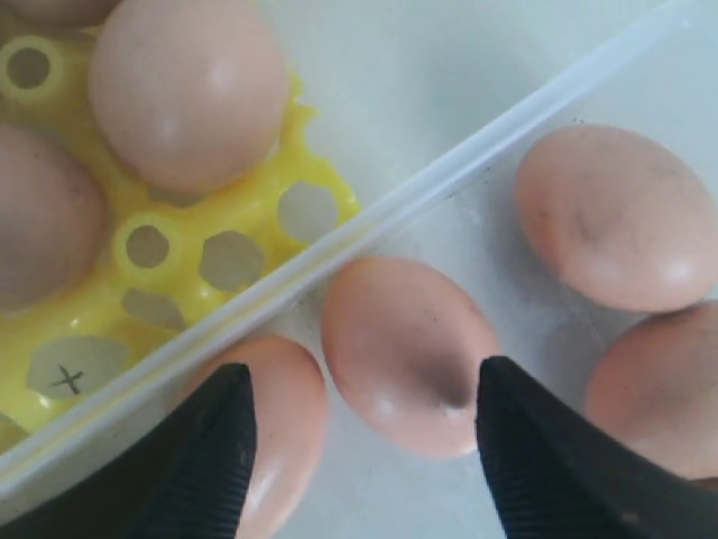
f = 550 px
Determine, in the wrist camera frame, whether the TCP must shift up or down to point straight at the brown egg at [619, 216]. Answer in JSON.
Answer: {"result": "up"}
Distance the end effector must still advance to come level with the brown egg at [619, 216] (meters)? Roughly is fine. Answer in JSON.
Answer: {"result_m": 0.03}
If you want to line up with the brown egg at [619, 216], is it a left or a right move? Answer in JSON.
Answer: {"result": "right"}
